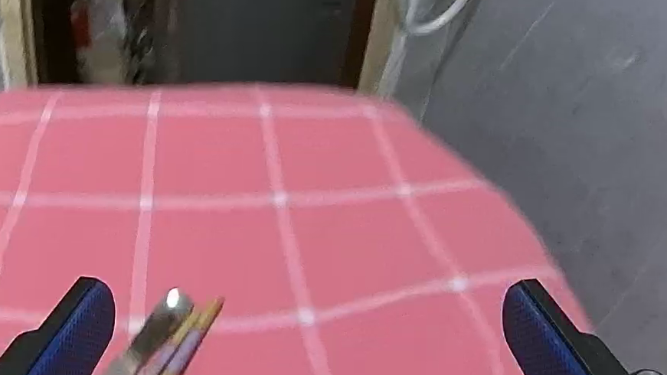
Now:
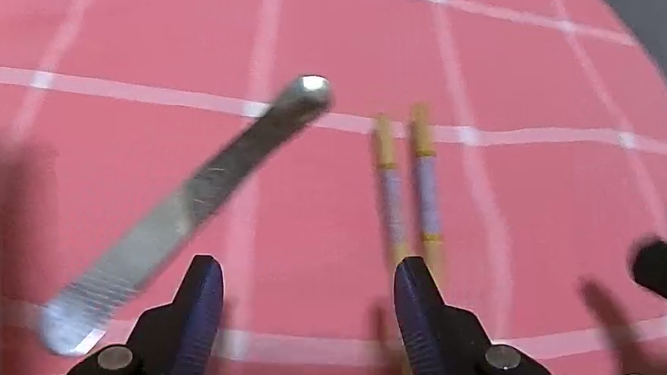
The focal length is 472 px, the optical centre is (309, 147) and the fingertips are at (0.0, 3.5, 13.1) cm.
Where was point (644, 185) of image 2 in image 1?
[475, 318]
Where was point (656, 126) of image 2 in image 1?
[491, 259]
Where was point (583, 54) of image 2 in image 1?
[418, 214]
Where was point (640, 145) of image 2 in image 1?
[471, 284]
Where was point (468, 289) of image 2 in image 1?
out of view
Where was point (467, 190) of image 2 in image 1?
[307, 362]
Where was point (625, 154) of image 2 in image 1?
[455, 297]
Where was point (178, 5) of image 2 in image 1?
[72, 243]
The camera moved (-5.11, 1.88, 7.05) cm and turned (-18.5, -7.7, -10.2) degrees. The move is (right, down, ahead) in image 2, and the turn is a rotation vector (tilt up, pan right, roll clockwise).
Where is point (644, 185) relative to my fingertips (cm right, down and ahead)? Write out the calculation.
Match in image 1: (475, 318)
Lens distortion: too large to triangulate
Estimated depth: about 20.9 cm
Right of the camera: about 18.3 cm
Down from the camera: about 2.1 cm
From the fingertips = (right, down, depth) - fingertips = (18.3, 2.1, 20.9) - (0.0, 3.5, 13.1) = (18.3, -1.4, 7.8) cm
Between the fingers? no
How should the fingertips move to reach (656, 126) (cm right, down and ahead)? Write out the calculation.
Match in image 1: (491, 259)
Lens distortion: too large to triangulate
Estimated depth: about 24.5 cm
Right of the camera: about 22.6 cm
Down from the camera: about -1.4 cm
From the fingertips = (right, down, depth) - fingertips = (22.6, -1.4, 24.5) - (0.0, 3.5, 13.1) = (22.6, -4.9, 11.4) cm
Between the fingers? no
